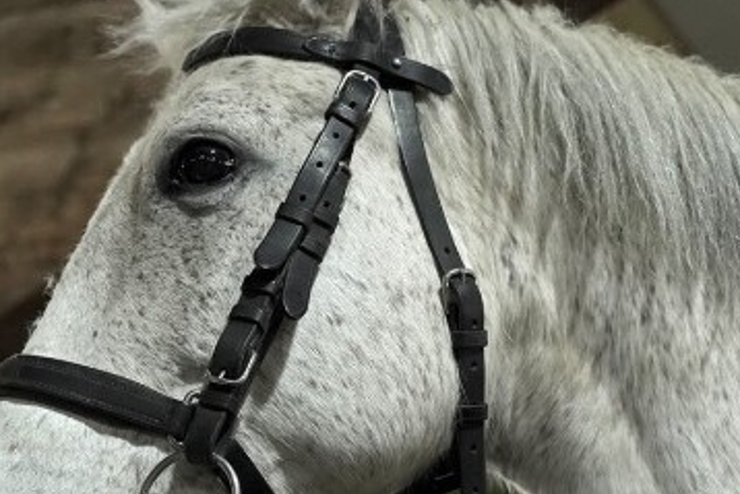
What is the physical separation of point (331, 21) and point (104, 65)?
263 centimetres

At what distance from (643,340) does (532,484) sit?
21 cm

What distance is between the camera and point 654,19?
17.1 feet

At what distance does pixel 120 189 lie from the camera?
1.75m

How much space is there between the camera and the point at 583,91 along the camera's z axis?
1.79 meters

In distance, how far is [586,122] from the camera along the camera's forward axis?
1781mm

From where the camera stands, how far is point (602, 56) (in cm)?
184

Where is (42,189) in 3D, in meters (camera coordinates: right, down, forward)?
(-0.96, -0.17, 4.55)

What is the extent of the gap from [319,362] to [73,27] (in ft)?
9.76

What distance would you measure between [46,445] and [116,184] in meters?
0.39

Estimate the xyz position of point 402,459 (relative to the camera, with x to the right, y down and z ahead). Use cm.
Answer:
(3, 23, 165)

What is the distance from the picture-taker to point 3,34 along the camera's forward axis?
175 inches

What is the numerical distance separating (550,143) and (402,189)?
189 millimetres

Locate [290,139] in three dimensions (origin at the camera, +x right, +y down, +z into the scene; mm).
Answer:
(-88, -117, 1718)

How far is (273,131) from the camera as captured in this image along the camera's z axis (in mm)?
1717

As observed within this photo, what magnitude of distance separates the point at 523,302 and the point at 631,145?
21 centimetres

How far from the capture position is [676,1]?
17.0 feet

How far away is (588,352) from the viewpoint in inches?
67.9
